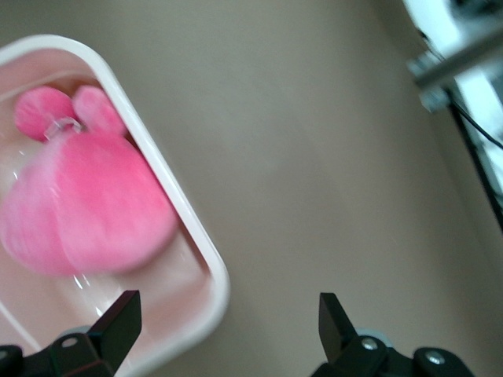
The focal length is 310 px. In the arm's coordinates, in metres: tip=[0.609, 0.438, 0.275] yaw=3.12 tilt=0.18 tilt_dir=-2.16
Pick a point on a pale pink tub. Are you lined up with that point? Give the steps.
Pale pink tub: pixel (182, 286)
Going straight down, the gripper lands at: (226, 238)
Error right in the image ≈ -0.060 m
Error up in the image ≈ -0.058 m
Image right, in the arm's axes = (cos(yaw), sin(yaw)) = (cos(3.12), sin(3.12)) = (-1.000, 0.022)
Image up, in the arm's axes = (-sin(yaw), cos(yaw)) = (-0.022, -1.000)
Move = error right × image right + error up × image up = -0.060 × (-1.000, 0.022) + (-0.058) × (-0.022, -1.000) = (0.061, 0.057) m
Target = tip + move = (0.609, 0.438) + (0.061, 0.057) = (0.670, 0.495) m
Length of the move = √(0.061² + 0.057²) = 0.083 m
Lined up (within 0.02 m)? 0.083 ≥ 0.02, so no
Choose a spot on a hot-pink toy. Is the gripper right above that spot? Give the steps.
Hot-pink toy: pixel (86, 210)
Going straight down, the gripper lands at: (226, 238)
Error right in the image ≈ -0.139 m
Error up in the image ≈ 0.047 m
Image right, in the arm's axes = (cos(yaw), sin(yaw)) = (cos(3.12), sin(3.12)) = (-1.000, 0.022)
Image up, in the arm's axes = (-sin(yaw), cos(yaw)) = (-0.022, -1.000)
Move = error right × image right + error up × image up = -0.139 × (-1.000, 0.022) + 0.047 × (-0.022, -1.000) = (0.138, -0.050) m
Target = tip + move = (0.609, 0.438) + (0.138, -0.050) = (0.747, 0.388) m
Length of the move = √(0.138² + (-0.050)²) = 0.147 m
Lined up (within 0.02 m)? 0.147 ≥ 0.02, so no
